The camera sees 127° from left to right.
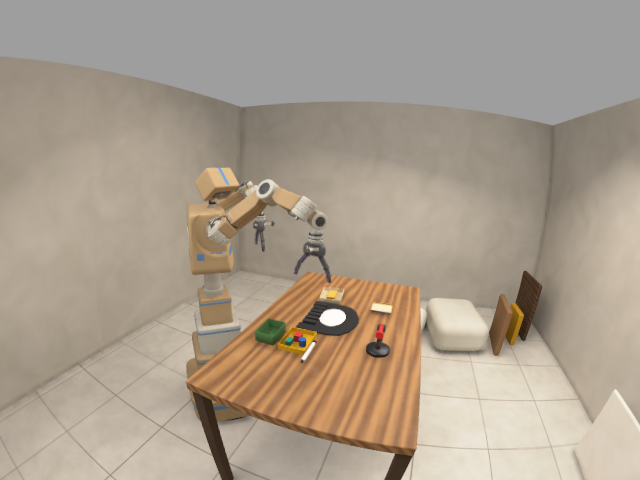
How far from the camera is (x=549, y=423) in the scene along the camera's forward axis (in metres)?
1.30

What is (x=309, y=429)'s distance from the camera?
732 mm

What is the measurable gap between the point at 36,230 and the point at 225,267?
1.56 metres

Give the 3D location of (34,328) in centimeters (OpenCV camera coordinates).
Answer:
(-210.8, 65.3, 129.8)

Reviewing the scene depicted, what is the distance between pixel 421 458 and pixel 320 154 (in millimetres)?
3265

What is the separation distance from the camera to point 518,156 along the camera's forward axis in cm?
272.3

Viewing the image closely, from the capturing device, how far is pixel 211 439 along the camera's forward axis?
3.184ft

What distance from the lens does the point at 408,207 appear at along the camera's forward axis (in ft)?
10.77

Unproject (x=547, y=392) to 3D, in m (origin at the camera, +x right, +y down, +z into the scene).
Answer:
(1.883, 1.262, 1.614)

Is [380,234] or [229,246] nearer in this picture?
[229,246]

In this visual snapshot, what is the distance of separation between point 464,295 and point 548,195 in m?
1.66

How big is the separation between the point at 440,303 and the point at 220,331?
2.17 metres

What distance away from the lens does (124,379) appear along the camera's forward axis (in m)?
1.68

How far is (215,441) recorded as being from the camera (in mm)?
971

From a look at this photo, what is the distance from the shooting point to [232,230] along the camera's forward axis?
1.19 m

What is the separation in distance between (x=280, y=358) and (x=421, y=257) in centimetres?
269.2

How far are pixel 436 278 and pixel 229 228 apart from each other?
2885mm

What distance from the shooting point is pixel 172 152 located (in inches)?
102.68

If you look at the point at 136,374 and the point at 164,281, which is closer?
the point at 136,374

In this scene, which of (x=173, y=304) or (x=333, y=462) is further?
(x=173, y=304)

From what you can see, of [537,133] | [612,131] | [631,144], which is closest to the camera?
[631,144]

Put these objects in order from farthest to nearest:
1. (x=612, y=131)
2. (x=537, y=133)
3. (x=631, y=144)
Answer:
(x=537, y=133)
(x=612, y=131)
(x=631, y=144)

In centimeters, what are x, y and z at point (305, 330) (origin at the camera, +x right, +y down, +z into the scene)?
(-6.5, 40.7, 125.0)
